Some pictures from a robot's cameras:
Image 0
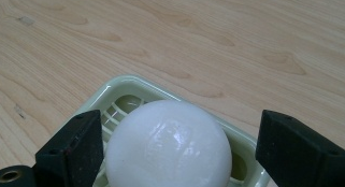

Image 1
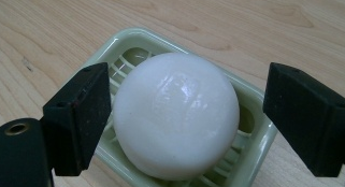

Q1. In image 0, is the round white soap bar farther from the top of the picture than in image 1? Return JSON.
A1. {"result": "yes"}

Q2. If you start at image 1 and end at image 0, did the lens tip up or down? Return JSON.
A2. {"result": "up"}

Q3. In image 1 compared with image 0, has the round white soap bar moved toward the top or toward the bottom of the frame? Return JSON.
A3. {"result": "toward the top"}

